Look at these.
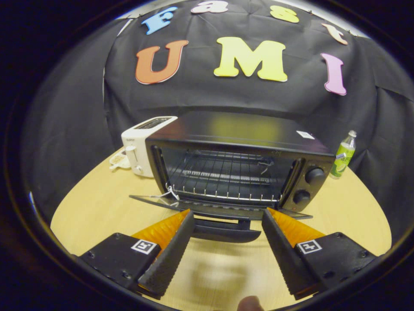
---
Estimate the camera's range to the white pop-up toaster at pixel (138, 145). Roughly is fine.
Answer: 337 millimeters
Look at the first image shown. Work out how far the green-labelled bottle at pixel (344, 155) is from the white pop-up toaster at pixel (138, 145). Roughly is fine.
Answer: 613 millimeters
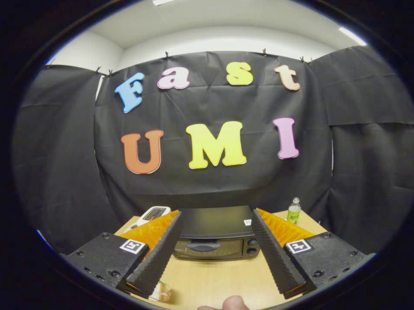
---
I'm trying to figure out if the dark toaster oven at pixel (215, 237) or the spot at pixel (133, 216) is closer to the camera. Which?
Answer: The dark toaster oven at pixel (215, 237)
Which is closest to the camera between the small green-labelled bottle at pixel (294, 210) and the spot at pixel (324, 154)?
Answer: The small green-labelled bottle at pixel (294, 210)
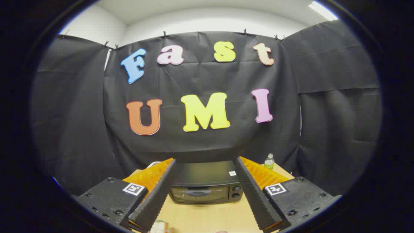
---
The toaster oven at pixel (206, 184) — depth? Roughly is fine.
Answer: 406 millimeters
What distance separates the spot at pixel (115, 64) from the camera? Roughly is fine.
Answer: 790 millimeters
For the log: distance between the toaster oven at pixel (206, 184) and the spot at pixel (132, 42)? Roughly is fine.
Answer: 1566 millimeters
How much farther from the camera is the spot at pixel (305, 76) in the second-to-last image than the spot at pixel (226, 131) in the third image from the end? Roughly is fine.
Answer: 535 millimeters
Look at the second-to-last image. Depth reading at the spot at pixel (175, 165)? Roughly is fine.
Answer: 813 millimeters
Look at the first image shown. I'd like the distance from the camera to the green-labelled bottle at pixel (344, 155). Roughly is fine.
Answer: 272 millimeters
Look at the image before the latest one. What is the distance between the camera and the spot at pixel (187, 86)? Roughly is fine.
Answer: 843 millimeters
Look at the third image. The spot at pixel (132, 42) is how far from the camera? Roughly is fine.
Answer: 852 millimeters
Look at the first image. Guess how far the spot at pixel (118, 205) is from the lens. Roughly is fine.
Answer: 296 millimeters
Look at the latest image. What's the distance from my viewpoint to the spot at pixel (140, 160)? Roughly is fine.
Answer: 791 millimeters
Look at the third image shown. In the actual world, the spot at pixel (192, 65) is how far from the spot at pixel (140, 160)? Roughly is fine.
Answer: 974 millimeters
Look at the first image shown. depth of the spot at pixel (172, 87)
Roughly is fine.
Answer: 578 millimeters
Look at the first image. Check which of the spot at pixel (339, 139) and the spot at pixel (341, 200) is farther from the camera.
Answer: The spot at pixel (339, 139)
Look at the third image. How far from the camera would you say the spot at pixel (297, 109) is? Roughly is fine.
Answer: 886 millimeters
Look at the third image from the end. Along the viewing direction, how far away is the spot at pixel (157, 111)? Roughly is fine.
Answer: 638 millimeters
